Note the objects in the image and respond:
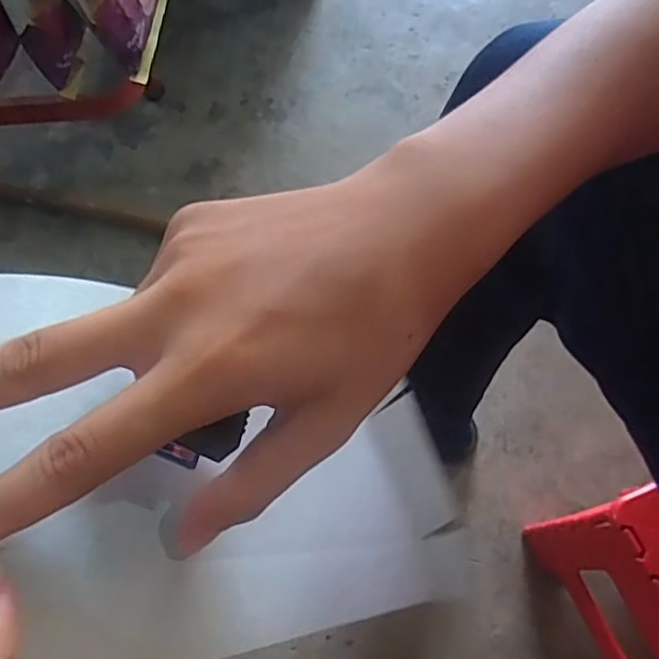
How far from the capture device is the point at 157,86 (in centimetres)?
102.1

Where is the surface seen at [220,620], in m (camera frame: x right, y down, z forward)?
(-0.040, 0.104, 0.224)

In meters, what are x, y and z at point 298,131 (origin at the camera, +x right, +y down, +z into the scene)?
(-0.053, -0.326, 1.016)

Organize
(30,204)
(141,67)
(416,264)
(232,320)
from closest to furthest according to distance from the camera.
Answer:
1. (232,320)
2. (416,264)
3. (141,67)
4. (30,204)

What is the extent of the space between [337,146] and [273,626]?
880mm

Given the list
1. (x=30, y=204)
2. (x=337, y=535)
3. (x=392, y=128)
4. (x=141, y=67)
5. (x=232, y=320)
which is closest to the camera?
(x=232, y=320)

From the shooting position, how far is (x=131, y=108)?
101.9 centimetres

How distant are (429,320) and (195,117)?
93.5cm

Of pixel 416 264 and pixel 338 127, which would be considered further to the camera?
pixel 338 127

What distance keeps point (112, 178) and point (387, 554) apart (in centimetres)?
80.9

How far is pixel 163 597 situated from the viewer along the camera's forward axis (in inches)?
8.35

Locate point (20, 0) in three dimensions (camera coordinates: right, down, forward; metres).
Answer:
(-0.321, -0.341, 0.632)

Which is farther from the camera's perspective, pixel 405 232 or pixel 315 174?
pixel 315 174

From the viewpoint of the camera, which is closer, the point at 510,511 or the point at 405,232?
the point at 405,232

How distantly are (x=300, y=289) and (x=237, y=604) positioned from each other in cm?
12.7

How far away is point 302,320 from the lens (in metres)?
0.186

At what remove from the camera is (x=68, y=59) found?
2.289 ft

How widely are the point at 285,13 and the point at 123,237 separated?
536mm

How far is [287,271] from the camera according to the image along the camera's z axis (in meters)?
0.190

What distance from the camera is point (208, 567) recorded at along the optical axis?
0.231 m

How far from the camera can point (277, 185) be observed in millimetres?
982

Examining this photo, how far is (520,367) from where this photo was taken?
844 millimetres

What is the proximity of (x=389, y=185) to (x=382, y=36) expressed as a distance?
1027 mm
